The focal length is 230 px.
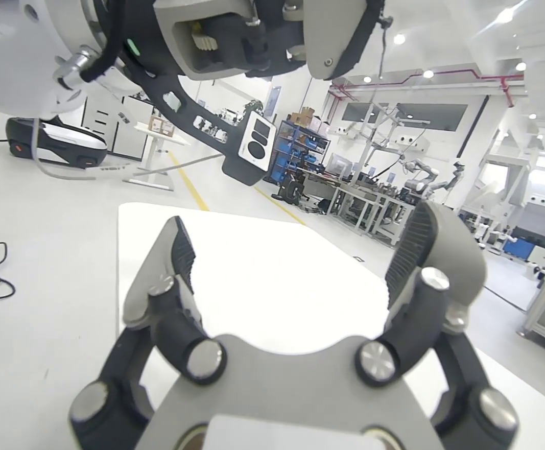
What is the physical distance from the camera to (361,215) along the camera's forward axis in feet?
13.46

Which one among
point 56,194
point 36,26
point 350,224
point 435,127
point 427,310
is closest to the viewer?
point 427,310

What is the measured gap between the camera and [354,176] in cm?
448.9

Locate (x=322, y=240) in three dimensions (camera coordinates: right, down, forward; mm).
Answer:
(165, 46, 742)

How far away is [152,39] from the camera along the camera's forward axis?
0.13 m

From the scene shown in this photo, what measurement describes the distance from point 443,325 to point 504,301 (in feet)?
14.49

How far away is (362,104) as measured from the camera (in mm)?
5875

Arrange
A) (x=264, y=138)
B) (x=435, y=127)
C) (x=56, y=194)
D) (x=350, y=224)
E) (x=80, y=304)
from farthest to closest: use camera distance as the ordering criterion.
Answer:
(x=435, y=127), (x=350, y=224), (x=56, y=194), (x=80, y=304), (x=264, y=138)

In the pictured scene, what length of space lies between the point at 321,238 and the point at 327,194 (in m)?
3.97

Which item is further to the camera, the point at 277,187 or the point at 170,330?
the point at 277,187

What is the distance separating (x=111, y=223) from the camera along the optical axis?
1811 millimetres

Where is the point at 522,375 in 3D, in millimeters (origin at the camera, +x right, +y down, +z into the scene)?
(1844, 1096, 1635)

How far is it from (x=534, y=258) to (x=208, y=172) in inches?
312.24

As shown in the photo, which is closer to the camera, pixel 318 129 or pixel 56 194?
pixel 56 194

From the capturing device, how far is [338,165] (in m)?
4.66

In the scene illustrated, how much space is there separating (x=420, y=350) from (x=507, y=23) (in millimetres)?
6070

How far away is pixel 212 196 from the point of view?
3.14m

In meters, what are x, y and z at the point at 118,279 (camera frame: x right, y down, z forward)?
(-0.201, 0.068, 0.334)

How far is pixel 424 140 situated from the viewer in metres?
5.69

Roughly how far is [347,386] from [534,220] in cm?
856.4

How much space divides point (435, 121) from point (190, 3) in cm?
779.0

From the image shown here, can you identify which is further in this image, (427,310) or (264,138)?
(264,138)

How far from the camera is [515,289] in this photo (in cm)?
355.9
